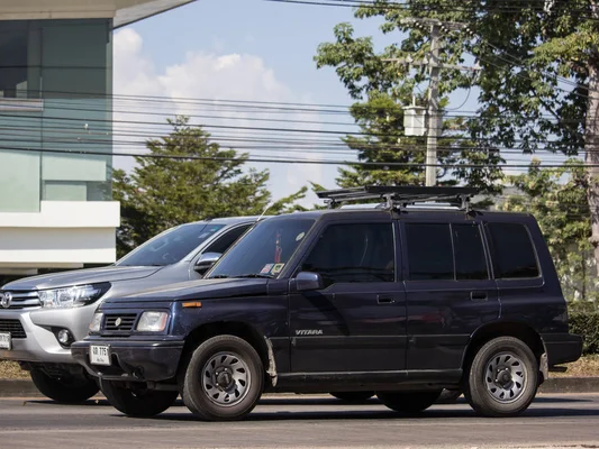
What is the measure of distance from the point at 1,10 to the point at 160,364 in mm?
32316

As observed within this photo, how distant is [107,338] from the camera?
10.5 metres

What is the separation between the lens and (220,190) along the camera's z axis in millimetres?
66712

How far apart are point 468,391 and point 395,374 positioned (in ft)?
2.68

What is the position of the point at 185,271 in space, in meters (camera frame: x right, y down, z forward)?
(-1.20, 0.49, 12.91)

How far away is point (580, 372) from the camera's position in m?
18.9

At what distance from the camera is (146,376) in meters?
10.0

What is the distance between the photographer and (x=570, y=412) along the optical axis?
1264 cm

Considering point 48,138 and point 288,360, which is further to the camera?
point 48,138

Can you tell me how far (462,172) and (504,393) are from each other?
97.9 feet

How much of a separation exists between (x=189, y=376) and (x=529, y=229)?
3.84 metres

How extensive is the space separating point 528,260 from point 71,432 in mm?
4758

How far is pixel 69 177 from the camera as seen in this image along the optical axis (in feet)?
133

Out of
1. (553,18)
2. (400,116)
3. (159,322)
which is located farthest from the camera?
(400,116)

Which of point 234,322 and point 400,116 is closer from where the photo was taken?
point 234,322

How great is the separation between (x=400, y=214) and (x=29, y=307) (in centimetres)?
411

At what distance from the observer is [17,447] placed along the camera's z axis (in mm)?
8255

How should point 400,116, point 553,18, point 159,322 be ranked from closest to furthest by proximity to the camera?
point 159,322
point 553,18
point 400,116

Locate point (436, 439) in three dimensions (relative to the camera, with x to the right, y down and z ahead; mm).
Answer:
(1039, 1631, 9292)

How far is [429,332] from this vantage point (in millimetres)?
10973

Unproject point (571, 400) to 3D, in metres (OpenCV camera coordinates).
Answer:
(3.42, 2.21, 15.42)

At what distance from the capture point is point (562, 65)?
34949mm
